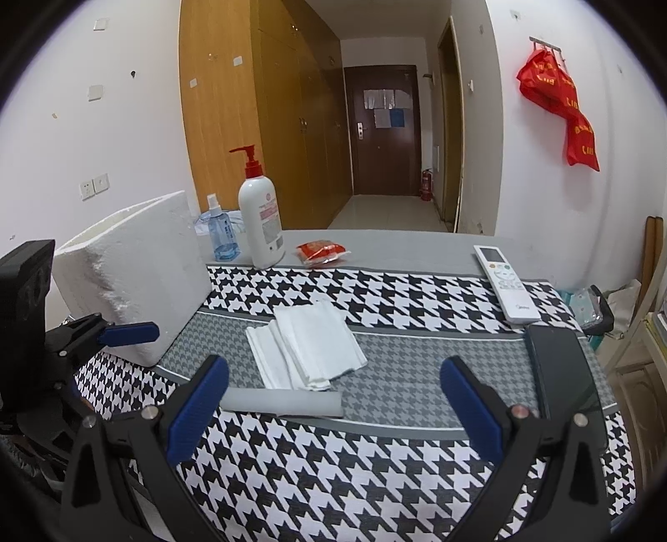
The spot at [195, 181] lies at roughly 1.48 m from the camera.
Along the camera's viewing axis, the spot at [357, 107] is 3.02 m out.
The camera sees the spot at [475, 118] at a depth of 1.18 m.
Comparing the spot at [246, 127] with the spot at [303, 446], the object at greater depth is the spot at [246, 127].
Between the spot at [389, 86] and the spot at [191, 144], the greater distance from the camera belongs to the spot at [389, 86].
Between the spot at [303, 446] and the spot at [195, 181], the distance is 1.81 m.
